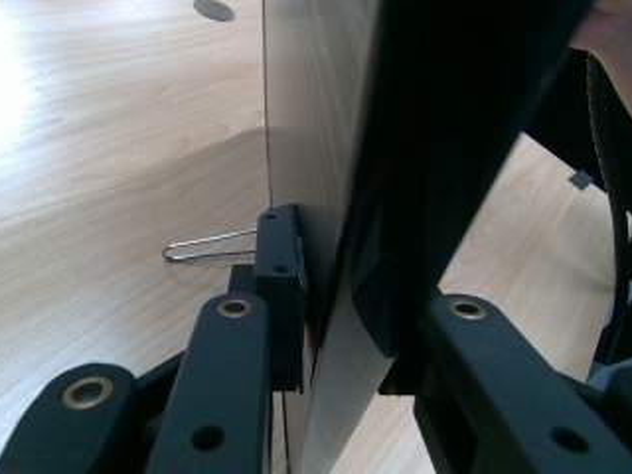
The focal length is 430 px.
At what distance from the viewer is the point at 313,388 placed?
0.284 ft

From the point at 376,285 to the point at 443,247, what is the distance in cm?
1.1

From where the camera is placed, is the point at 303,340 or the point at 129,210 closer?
the point at 303,340

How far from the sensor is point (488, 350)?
0.067m

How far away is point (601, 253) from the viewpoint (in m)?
0.474

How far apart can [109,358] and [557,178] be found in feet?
1.741

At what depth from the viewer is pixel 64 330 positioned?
0.718ft

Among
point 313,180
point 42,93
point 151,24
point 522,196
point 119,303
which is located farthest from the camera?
point 522,196

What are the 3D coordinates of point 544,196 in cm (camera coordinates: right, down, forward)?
(25.5, -4.6, 50.4)

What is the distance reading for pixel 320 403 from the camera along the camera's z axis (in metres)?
0.089

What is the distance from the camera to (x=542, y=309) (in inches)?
15.07

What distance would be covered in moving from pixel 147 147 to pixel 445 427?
0.307m

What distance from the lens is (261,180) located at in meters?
0.346

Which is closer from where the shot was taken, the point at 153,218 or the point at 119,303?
the point at 119,303

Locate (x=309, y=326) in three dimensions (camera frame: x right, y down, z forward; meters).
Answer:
(-0.002, 0.018, 0.086)

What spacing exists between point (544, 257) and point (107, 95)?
42.3 cm

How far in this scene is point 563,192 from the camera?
1.722ft

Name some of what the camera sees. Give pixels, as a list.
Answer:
- board (316, 119)
